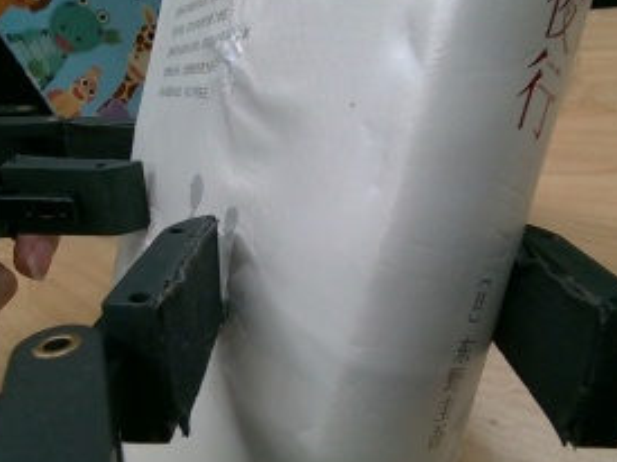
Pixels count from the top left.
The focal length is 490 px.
From the viewpoint of this photo, pixel 37,25 is 11.8 inches away.
In the comparison between pixel 389,140 and pixel 70,19, the closer to the camera is pixel 389,140.
Between pixel 366,234 and pixel 133,207, the more distant from the lens is pixel 133,207.
